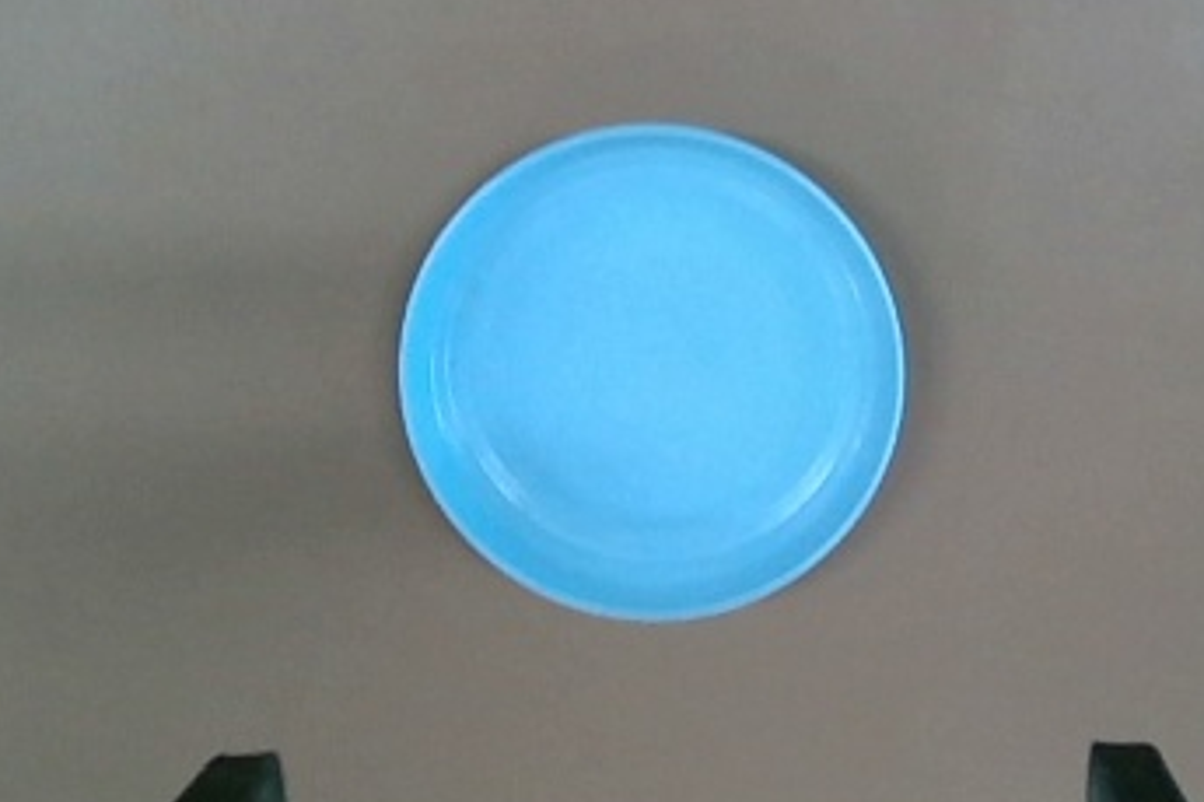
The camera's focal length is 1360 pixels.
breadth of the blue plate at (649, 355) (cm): 20.0
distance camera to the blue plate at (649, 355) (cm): 55.3
